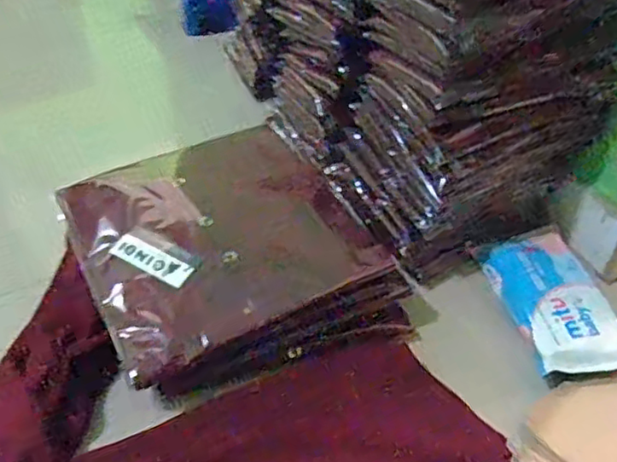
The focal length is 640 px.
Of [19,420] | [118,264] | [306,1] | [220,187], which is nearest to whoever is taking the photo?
[19,420]

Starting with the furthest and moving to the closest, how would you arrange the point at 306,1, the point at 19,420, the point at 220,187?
the point at 306,1 → the point at 220,187 → the point at 19,420

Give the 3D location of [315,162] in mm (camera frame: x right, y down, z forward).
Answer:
(8, -86, 810)

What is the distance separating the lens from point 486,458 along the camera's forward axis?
1.848ft

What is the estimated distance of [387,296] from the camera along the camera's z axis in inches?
24.63

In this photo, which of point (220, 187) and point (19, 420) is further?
point (220, 187)

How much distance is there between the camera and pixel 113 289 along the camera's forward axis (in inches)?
23.78

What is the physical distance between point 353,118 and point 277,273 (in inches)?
8.82

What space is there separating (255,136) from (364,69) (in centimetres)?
14.9

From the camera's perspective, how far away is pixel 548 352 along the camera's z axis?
2.035 feet

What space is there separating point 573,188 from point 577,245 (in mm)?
75

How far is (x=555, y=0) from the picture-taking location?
0.613m

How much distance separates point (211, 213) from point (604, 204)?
416 millimetres

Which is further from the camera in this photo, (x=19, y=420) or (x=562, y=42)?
(x=562, y=42)

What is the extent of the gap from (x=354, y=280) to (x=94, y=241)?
26.5cm

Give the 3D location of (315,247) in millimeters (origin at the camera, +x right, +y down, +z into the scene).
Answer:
(7, 16, 633)

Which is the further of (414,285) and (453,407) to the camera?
(414,285)

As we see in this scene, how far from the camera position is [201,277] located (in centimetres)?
61.0

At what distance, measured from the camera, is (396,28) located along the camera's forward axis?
650mm

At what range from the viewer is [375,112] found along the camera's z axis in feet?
2.314

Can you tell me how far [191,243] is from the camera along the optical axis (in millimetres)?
625

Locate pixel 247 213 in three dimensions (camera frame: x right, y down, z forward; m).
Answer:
(-0.063, -0.018, 0.660)

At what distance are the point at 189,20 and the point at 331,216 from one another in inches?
24.67
